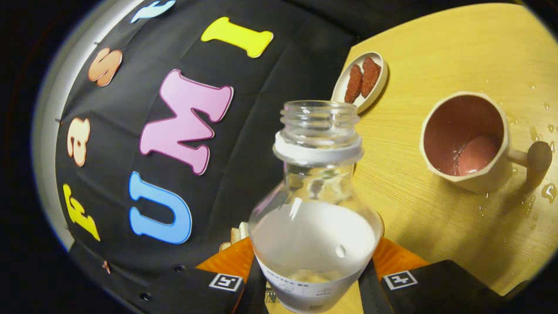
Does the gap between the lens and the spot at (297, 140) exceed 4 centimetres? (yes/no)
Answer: Yes.
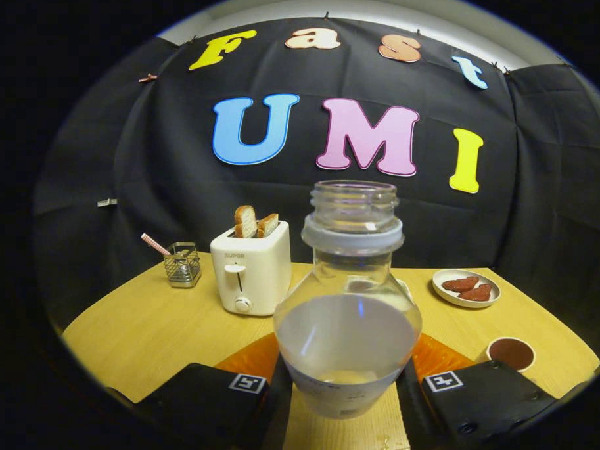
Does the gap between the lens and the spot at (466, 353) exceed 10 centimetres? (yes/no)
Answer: Yes.
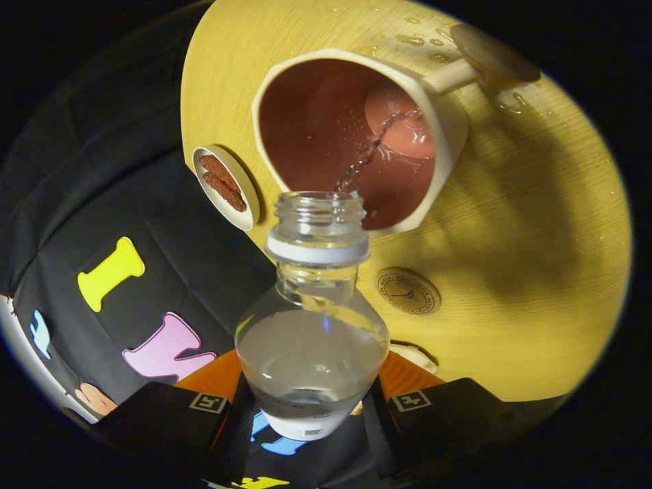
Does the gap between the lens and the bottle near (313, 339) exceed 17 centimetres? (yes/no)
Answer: No.
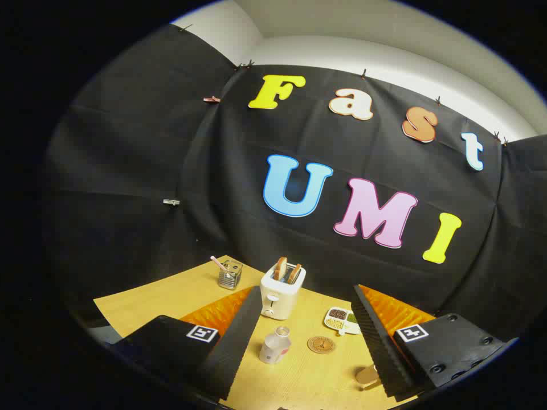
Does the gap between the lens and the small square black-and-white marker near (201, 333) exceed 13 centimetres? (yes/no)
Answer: No.
